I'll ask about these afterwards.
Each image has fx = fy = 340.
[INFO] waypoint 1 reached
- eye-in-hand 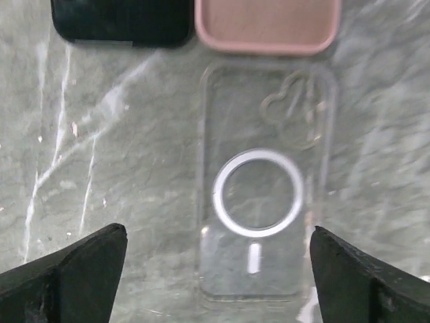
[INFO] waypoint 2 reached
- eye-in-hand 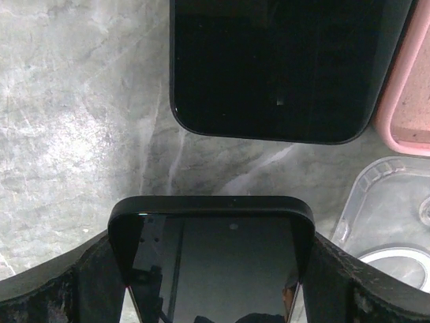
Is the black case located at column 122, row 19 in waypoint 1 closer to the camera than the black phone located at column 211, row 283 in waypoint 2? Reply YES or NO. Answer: NO
